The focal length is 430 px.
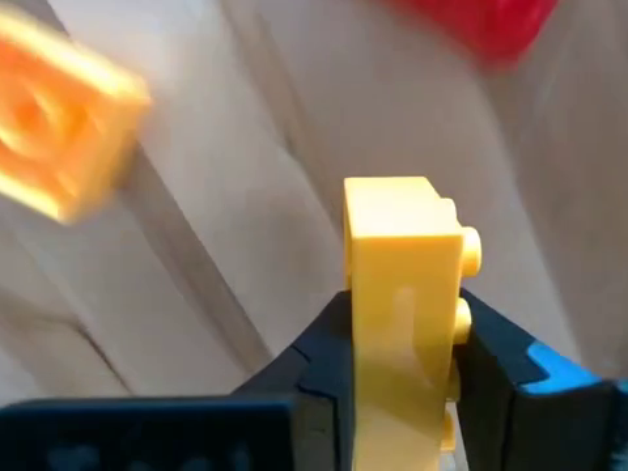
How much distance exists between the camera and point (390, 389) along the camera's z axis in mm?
83

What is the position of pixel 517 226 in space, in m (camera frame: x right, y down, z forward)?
(0.061, -0.003, 0.121)

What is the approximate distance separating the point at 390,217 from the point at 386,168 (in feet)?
0.14

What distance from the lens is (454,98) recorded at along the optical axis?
4.39 inches

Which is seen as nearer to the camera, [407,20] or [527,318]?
[407,20]

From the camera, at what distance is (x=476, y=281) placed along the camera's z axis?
0.13 m

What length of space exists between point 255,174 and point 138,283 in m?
0.05

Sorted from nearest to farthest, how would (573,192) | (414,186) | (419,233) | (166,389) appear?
(419,233)
(414,186)
(573,192)
(166,389)

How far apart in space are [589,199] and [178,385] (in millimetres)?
140

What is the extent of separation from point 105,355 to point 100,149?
0.07 m

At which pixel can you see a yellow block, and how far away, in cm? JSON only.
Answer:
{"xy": [402, 280], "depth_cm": 7.5}

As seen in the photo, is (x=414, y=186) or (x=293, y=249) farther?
(x=293, y=249)

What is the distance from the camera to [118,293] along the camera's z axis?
5.17 inches

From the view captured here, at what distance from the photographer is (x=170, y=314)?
133 mm

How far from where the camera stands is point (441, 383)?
0.08 m

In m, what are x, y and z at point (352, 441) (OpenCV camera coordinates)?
(0.008, 0.043, 0.088)

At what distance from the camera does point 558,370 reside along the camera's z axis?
2.42 inches

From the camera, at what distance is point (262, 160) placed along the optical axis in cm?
11.9
